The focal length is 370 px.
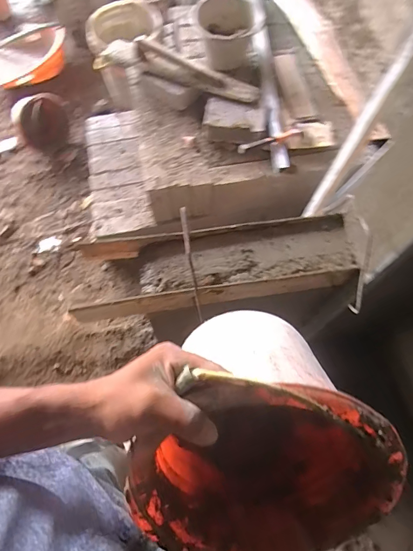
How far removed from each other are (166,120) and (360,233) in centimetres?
84.4

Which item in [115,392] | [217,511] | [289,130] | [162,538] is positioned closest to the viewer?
[115,392]

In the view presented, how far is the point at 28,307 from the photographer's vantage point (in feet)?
4.74

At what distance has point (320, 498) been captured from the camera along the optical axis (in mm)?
451

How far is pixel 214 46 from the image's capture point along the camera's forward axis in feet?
4.25

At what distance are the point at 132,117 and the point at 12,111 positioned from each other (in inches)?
24.98

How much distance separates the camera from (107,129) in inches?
61.48

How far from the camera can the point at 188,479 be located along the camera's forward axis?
0.46 metres

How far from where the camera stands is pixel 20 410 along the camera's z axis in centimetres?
31.7

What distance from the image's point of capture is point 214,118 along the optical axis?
1.25 metres

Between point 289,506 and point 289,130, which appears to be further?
point 289,130

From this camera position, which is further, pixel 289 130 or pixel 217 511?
pixel 289 130

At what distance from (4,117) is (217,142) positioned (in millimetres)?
1203

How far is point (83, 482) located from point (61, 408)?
118mm

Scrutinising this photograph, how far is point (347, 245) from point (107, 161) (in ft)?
3.51

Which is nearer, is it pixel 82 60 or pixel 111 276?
pixel 111 276

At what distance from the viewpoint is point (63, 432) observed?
1.066ft

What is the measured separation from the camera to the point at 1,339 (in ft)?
4.51

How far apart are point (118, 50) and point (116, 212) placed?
0.58m

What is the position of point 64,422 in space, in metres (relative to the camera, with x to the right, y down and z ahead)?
(-0.123, 0.128, 0.318)

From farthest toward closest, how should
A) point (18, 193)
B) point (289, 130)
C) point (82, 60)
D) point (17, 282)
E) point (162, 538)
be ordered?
point (82, 60) > point (18, 193) > point (17, 282) > point (289, 130) > point (162, 538)

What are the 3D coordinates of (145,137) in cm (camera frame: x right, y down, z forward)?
(-21.5, -49.0, 130.2)

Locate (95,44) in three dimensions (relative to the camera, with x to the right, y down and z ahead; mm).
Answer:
(-499, -1036, 1648)
